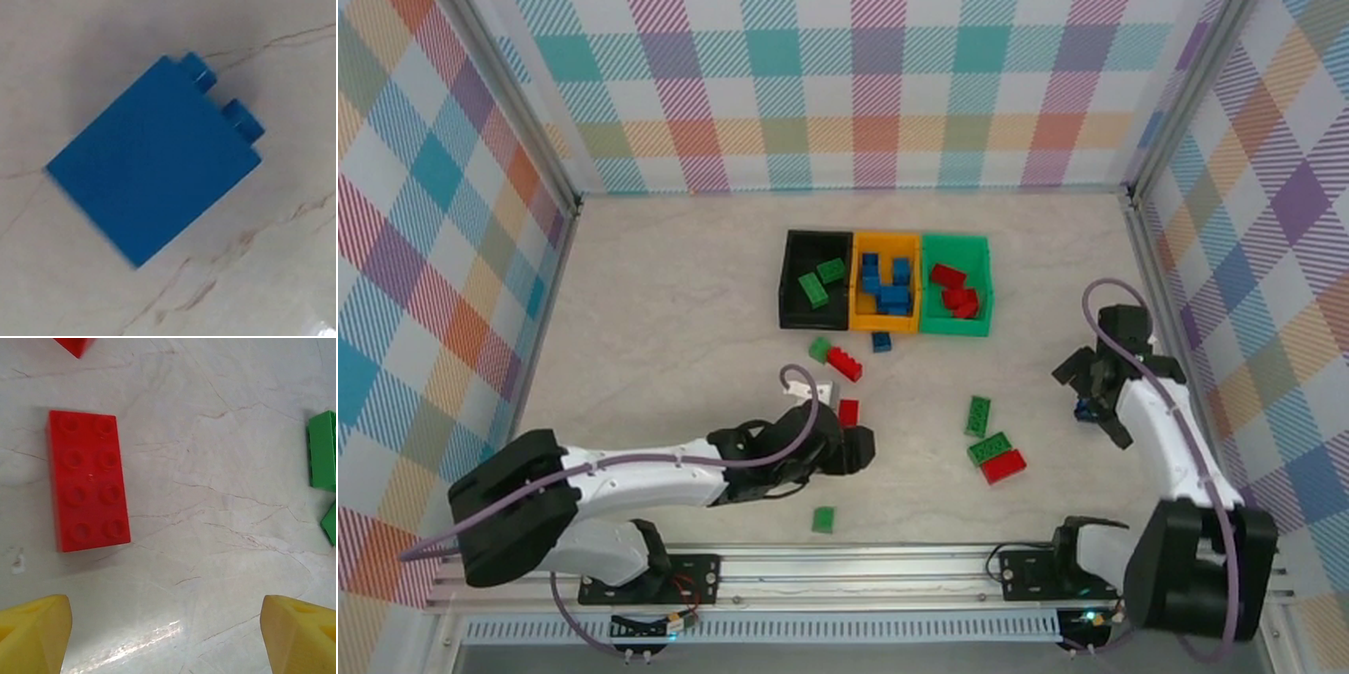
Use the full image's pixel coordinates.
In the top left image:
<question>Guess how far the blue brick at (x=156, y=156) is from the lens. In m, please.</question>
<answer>Somewhere near 0.131 meters.</answer>
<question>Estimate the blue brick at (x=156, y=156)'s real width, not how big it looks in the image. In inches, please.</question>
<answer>About 1.5 inches, judging by the image.</answer>
